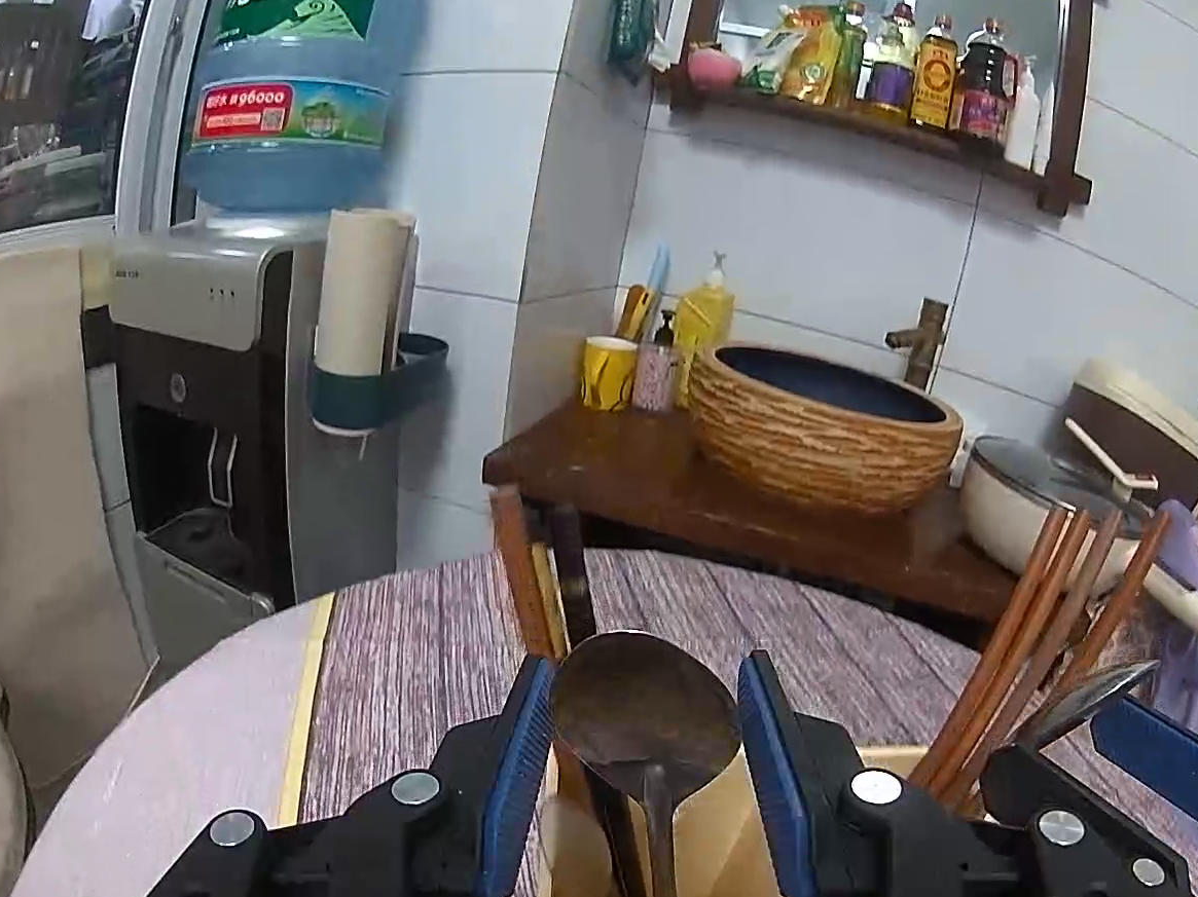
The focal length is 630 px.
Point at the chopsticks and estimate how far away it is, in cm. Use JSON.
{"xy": [1038, 622], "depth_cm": 18.7}
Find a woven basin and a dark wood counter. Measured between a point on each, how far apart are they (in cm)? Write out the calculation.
Woven basin: at (822, 426), depth ~ 67.5 cm
Dark wood counter: at (667, 478), depth ~ 78.8 cm
Offset across the image ~ 17.5 cm
Depth offset = 78.8 - 67.5 = 11.3 cm
Straight-line distance = sqrt(offset across the image**2 + depth offset**2) = sqrt(17.5**2 + 11.3**2) = 20.8 cm
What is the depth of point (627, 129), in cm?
88.6
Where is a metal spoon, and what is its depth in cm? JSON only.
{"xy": [647, 724], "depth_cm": 11.8}
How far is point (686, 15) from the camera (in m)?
0.852
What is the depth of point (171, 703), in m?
0.301
